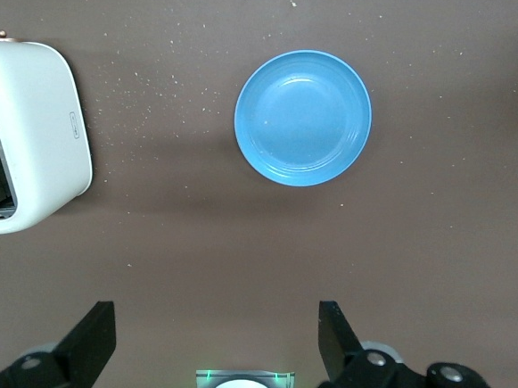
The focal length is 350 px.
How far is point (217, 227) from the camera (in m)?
0.583
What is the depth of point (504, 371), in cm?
66.6
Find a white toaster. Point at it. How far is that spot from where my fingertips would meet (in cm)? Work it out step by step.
Where the fingertips would meet: at (218, 308), depth ≈ 16.4 cm
White toaster: at (18, 122), depth ≈ 37.6 cm
Ahead = object depth − fingertip depth = 37.6 − 16.4 = 21.2 cm
Right of the fingertips ≈ -23.3 cm
Down from the fingertips ≈ -12.3 cm
Distance = √(ahead² + right² + down²) = √(21.2² + (-23.3)² + (-12.3)²) = 33.8 cm
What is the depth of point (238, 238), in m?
0.588
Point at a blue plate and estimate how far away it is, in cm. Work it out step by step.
Location: (303, 111)
Edge pixels: (241, 149), (364, 87)
Span in pixels = √((364 − 241)² + (149 − 87)²) = 138 px
Physical span ≈ 19.6 cm
Depth = focal length × physical span / span in pixels = 350 × 19.6 / 138 = 49.7 cm
